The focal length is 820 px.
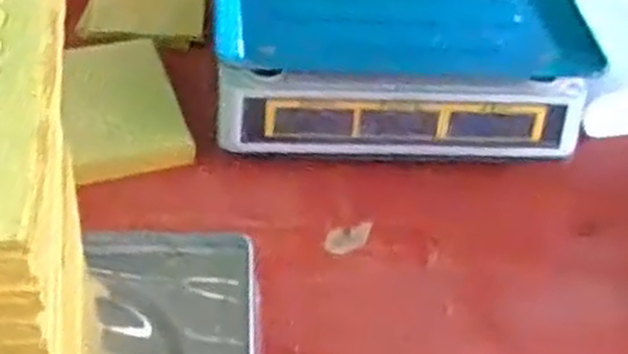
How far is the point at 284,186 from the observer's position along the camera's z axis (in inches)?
27.54

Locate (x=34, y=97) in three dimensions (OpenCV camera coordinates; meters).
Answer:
(-0.105, -0.030, 0.303)

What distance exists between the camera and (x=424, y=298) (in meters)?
0.633

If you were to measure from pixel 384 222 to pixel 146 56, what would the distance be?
0.258 m

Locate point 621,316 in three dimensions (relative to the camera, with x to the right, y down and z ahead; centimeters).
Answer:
(23.1, 10.5, 62.9)

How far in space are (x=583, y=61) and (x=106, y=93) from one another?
0.404 metres

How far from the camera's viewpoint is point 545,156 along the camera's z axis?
72.5cm

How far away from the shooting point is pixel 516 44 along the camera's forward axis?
0.728m

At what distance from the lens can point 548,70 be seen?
2.302ft

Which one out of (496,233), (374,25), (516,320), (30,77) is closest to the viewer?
(30,77)

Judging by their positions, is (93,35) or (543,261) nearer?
(543,261)

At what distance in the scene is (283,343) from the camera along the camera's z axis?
1.965ft

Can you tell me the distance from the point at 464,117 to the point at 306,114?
0.133 meters

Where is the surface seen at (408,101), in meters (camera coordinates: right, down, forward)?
(0.078, -0.062, 0.688)

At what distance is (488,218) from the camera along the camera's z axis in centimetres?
69.3

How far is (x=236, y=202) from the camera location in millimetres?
681

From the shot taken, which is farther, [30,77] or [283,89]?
[283,89]

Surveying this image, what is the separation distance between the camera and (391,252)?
2.179 ft

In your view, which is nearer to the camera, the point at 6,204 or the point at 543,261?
the point at 6,204

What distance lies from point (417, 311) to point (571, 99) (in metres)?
0.231

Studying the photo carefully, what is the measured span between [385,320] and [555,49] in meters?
0.280

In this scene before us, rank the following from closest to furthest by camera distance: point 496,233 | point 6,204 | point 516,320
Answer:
point 6,204 < point 516,320 < point 496,233

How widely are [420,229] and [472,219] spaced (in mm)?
46
